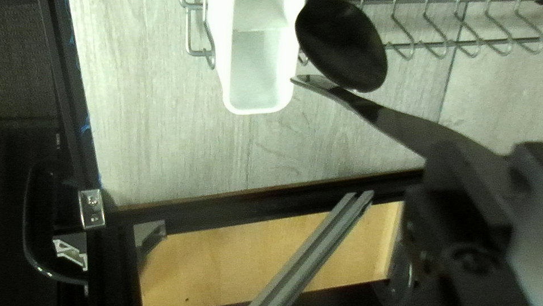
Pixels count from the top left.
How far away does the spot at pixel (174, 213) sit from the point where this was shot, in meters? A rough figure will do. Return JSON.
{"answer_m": 0.54}
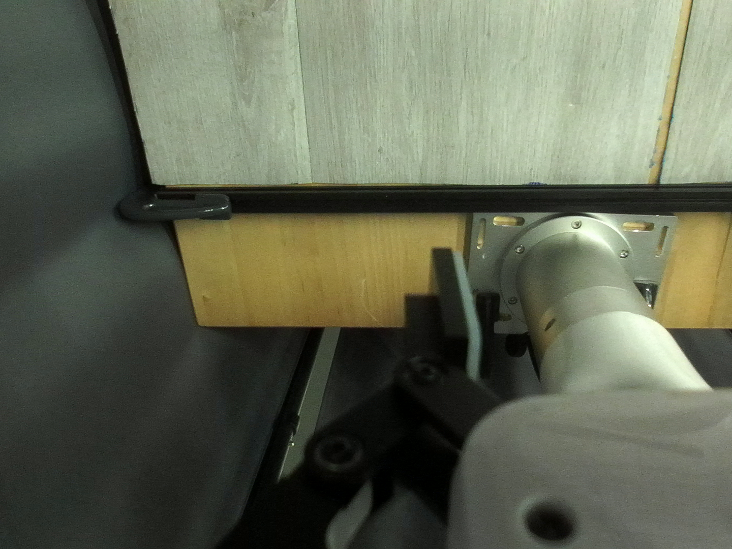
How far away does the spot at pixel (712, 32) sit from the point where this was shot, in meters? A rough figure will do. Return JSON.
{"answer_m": 0.42}
